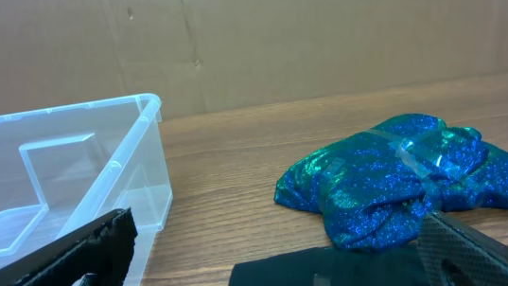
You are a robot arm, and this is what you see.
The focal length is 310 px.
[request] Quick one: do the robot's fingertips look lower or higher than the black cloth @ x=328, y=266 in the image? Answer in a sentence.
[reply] The robot's fingertips are higher in the image.
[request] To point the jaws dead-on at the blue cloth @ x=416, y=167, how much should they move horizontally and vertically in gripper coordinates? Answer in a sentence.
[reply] It's 14.3 cm right and 10.9 cm down in the gripper's frame.
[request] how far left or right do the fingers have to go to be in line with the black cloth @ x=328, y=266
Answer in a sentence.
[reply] The sideways correction needed to align the end effector with the black cloth @ x=328, y=266 is 4.4 cm right.
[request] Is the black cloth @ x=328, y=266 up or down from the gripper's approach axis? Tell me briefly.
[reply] Go down.
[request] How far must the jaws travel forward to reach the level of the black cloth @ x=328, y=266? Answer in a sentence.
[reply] Only counting the approach direction, the black cloth @ x=328, y=266 is forward of the fingertip plane by 11.1 cm.
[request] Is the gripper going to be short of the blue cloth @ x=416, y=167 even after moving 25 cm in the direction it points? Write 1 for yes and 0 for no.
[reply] 0
